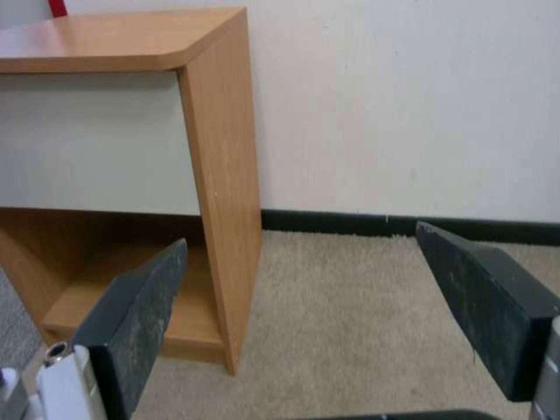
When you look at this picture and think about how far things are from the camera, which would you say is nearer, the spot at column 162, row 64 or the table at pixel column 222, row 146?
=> The spot at column 162, row 64
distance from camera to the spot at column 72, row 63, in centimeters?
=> 31.2 cm
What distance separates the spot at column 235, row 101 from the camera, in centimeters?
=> 53.2 cm
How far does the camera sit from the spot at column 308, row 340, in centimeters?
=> 61.3 cm
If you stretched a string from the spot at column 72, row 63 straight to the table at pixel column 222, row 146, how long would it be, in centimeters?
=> 20.6 cm
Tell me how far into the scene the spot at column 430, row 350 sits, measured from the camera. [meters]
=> 0.601 m
